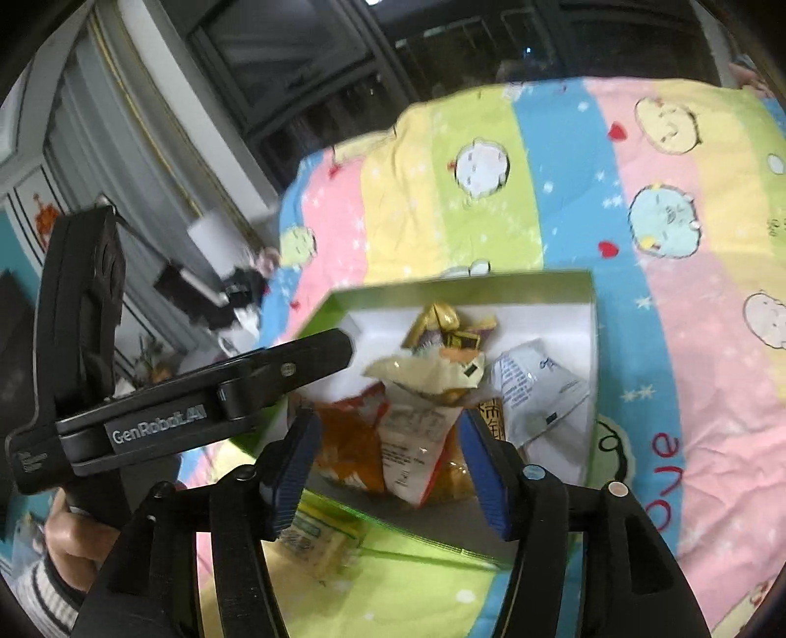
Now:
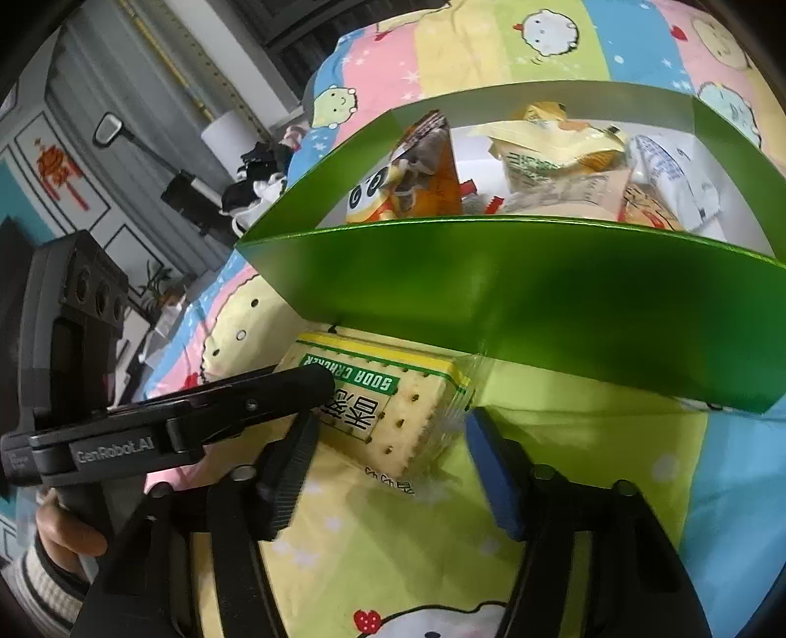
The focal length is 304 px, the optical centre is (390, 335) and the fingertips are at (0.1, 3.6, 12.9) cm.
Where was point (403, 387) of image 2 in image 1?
[322, 536]
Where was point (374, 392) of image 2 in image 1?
[309, 533]
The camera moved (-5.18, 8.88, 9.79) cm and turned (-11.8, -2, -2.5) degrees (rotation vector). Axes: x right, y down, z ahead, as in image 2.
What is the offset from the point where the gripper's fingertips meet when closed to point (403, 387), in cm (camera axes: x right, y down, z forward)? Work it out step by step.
Same point in image 1: (322, 536)
Lens distortion: too large to triangulate
Depth by eye ~ 12.0 cm
Right of the camera = (x - centre x) * depth / focal length = (403 - 390) * 12.0 / 304 = 0.5 cm
Down from the camera = (y - centre y) * depth / focal length = (387 - 335) * 12.0 / 304 = 2.1 cm
From the fingertips = (right, down, depth) - fingertips = (0.5, 2.1, 12.0) - (0.1, 3.6, 12.9) = (0.4, -1.5, -0.9) cm
Would closing now pinch that exact spot? maybe
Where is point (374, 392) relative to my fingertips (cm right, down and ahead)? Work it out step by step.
Same point in image 1: (309, 533)
Lens distortion: too large to triangulate
Depth by eye ~ 12.4 cm
Right of the camera = (x - centre x) * depth / focal length = (374 - 390) * 12.4 / 304 = -0.7 cm
Down from the camera = (y - centre y) * depth / focal length = (392 - 335) * 12.4 / 304 = 2.3 cm
From the fingertips = (right, down, depth) - fingertips = (-0.7, 2.3, 12.4) - (0.1, 3.6, 12.9) = (-0.8, -1.3, -0.5) cm
Would closing now pinch that exact spot? maybe
